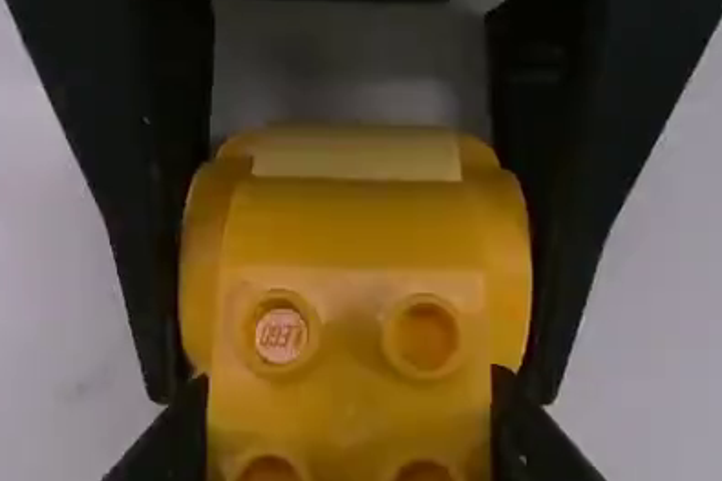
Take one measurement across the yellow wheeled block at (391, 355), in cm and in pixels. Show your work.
Physical size ~ 4.4 cm
Edge pixels: (189, 355), (521, 355)
Apparent size = 521 - 189 = 332 px
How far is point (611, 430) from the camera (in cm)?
13.0
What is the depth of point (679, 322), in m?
0.137
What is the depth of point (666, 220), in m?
0.143
